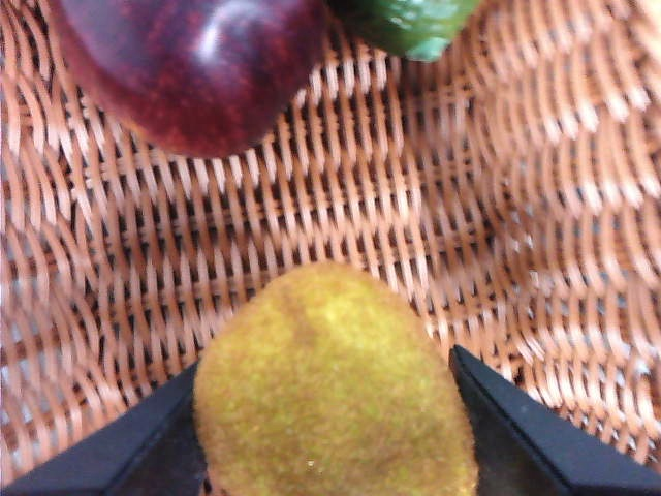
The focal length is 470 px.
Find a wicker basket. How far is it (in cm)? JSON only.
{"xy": [413, 206], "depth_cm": 15.1}
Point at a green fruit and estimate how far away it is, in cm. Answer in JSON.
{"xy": [409, 21], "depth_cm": 11.5}
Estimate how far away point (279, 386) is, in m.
0.082
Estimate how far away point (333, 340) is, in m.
0.084
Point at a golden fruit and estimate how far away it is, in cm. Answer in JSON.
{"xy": [331, 392], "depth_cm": 8.1}
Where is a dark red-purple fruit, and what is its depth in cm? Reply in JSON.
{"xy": [197, 62], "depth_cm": 9.7}
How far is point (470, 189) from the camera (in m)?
0.152
